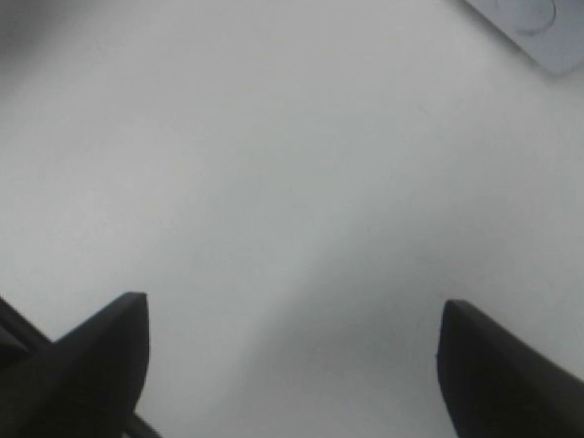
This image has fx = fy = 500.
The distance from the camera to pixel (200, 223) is 11 inches.
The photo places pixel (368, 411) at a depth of 11 inches.
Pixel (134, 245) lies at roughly 11 inches from the camera.
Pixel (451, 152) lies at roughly 12 inches from the camera.
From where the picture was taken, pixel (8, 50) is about 12 inches away.
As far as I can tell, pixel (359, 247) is 12 inches from the camera.
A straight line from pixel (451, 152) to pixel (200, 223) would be 6 inches long.
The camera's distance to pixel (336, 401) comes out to 11 inches.
